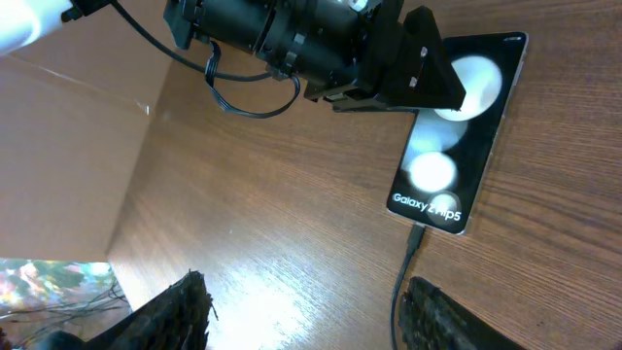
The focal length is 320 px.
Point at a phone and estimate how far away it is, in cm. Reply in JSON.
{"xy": [448, 151], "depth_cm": 26.3}
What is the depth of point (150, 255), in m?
0.612
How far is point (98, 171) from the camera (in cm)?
73.9
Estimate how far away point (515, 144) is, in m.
0.235
